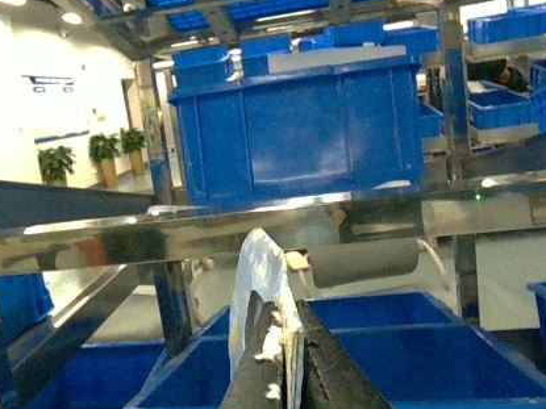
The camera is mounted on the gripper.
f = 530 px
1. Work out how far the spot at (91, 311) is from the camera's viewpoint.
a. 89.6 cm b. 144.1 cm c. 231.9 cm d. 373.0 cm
a
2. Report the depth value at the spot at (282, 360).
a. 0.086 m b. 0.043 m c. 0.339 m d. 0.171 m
a
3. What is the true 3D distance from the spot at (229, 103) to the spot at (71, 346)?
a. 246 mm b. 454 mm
b
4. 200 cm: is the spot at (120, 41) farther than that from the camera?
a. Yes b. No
b
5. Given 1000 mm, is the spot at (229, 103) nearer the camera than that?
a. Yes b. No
a
